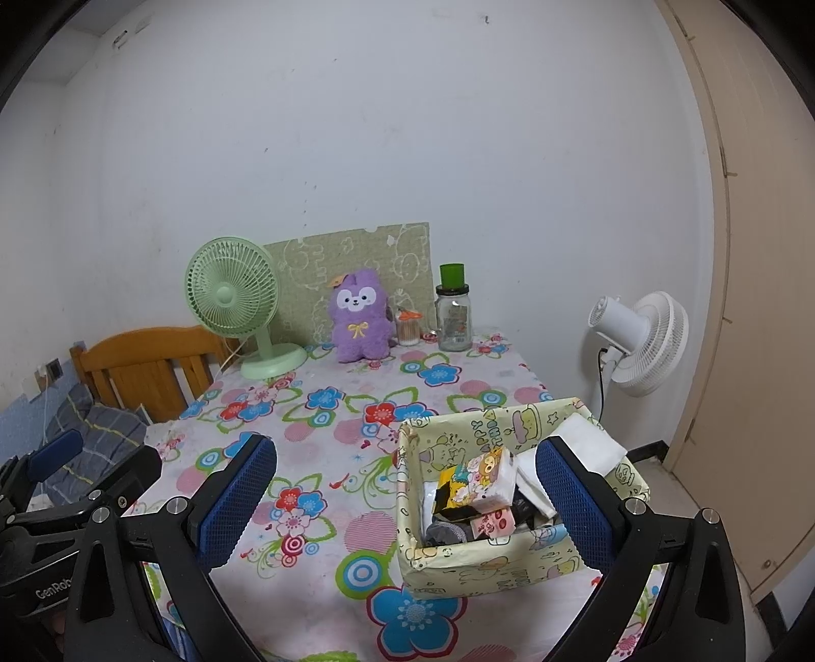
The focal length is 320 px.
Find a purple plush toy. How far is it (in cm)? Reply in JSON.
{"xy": [359, 319], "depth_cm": 67.6}
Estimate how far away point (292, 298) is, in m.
0.78
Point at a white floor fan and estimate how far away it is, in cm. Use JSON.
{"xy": [637, 341], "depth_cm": 62.4}
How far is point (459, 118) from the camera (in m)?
0.61
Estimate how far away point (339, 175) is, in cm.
66.2
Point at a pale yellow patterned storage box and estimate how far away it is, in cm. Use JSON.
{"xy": [489, 566], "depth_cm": 16.7}
